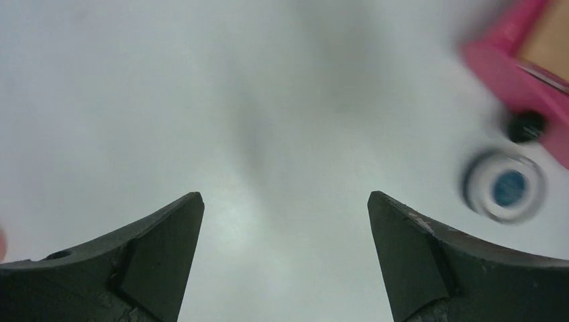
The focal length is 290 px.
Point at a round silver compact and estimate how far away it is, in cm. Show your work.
Position in the image: (504, 186)
Edge pixels: (468, 170), (542, 202)
Apparent span = √((542 − 468)² + (202 − 170)²) = 81 px
True span ≈ 8.4 cm
Depth = focal length × true span ÷ apparent span = 290 × 8.4 ÷ 81 = 30.1 cm
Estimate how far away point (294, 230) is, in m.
0.28
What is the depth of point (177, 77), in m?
0.26
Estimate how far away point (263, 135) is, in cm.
27.2
